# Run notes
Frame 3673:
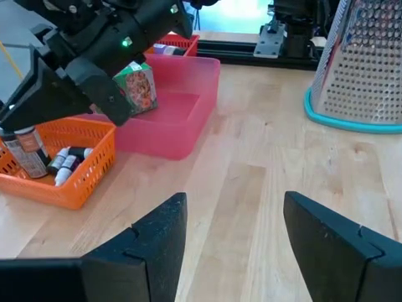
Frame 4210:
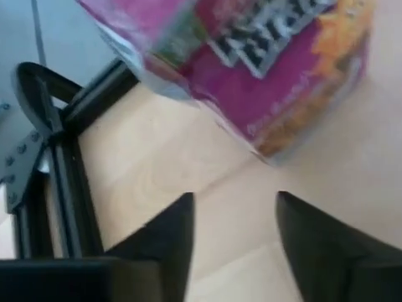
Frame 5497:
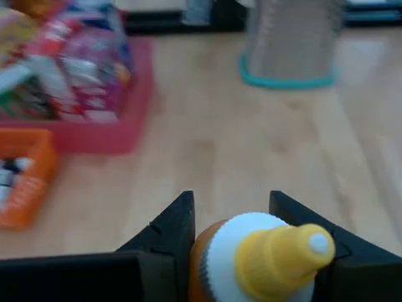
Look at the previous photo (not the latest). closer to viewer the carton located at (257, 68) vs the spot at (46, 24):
the carton located at (257, 68)
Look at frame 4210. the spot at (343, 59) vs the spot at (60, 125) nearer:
the spot at (343, 59)
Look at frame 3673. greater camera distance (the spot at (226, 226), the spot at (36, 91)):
the spot at (226, 226)
